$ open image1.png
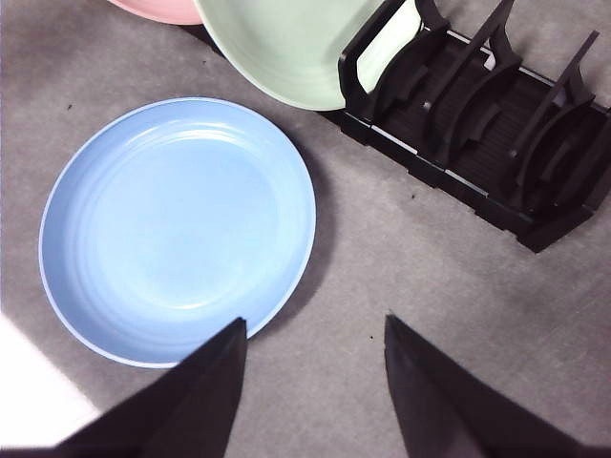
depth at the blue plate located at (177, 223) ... 32.5 centimeters
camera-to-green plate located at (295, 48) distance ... 30.9 centimeters
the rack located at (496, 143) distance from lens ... 31.7 centimeters
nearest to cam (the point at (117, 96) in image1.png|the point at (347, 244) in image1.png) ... The point at (347, 244) in image1.png
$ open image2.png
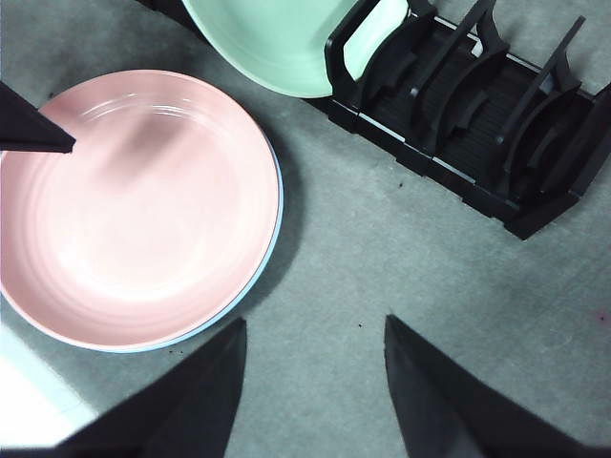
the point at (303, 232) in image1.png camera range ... 30.3 centimeters
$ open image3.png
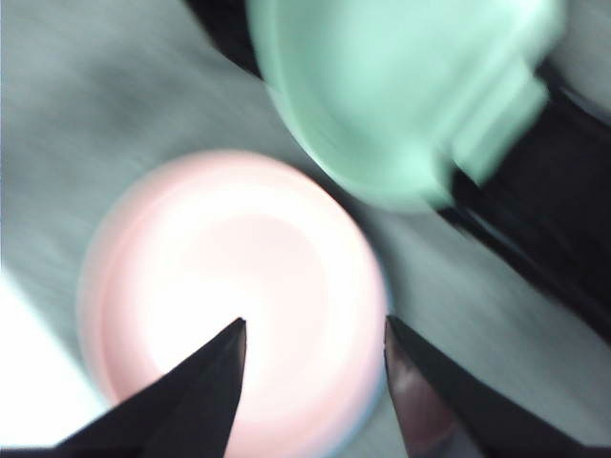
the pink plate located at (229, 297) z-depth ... 31.0 centimeters
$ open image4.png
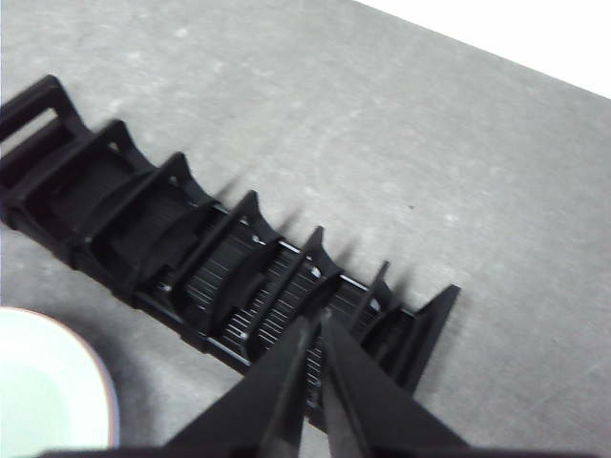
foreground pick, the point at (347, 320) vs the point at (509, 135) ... The point at (347, 320)
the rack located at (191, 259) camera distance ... 30.7 centimeters
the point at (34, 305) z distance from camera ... 35.5 centimeters
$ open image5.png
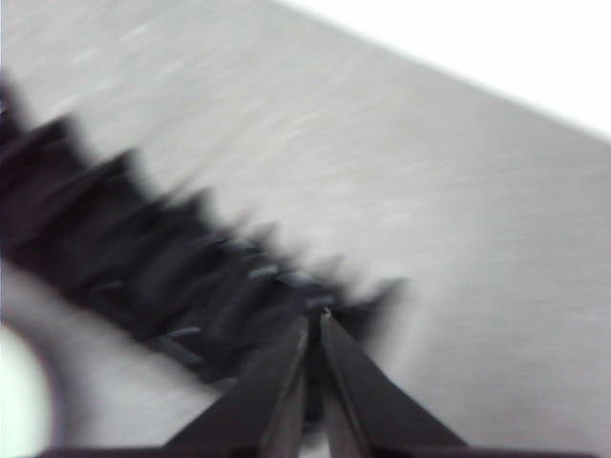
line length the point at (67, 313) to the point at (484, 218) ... 42.1 centimeters
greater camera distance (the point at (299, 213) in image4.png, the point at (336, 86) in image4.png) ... The point at (336, 86) in image4.png
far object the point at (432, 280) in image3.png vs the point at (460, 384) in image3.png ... The point at (432, 280) in image3.png
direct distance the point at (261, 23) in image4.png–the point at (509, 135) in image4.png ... 35.0 centimeters
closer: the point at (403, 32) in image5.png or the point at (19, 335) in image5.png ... The point at (19, 335) in image5.png
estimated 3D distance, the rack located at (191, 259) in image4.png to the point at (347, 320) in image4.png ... 13.6 centimeters
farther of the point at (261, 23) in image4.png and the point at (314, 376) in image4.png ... The point at (261, 23) in image4.png
